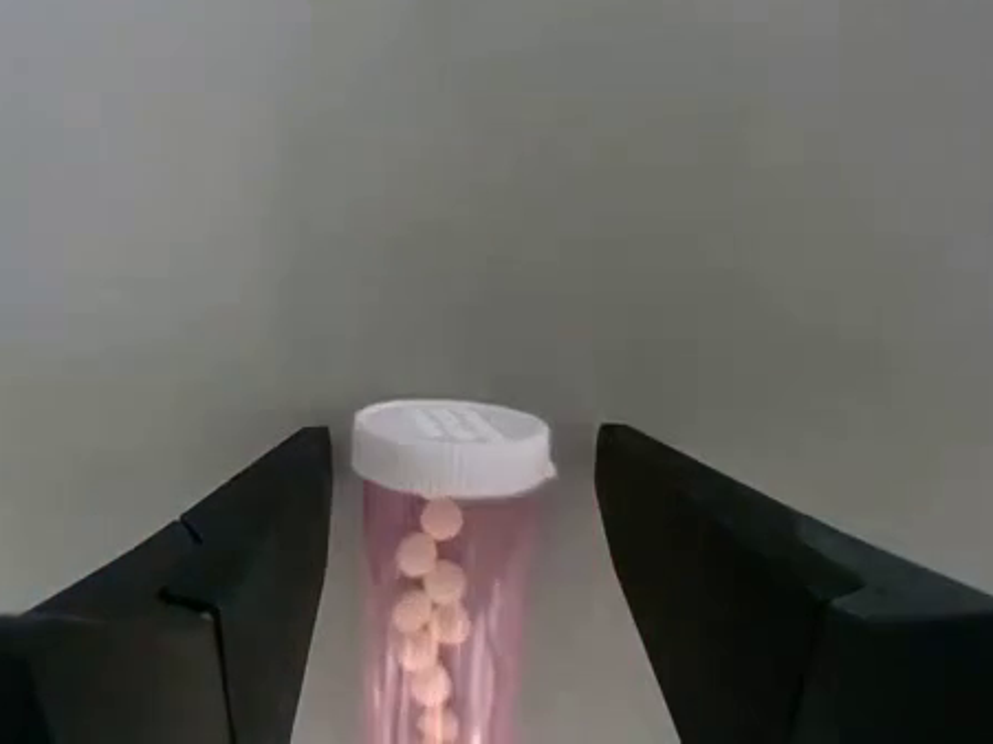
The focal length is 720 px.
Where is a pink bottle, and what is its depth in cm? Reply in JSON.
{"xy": [452, 465], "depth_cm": 8.8}
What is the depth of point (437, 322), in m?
0.107
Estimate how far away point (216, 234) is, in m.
0.104
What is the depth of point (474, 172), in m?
0.105
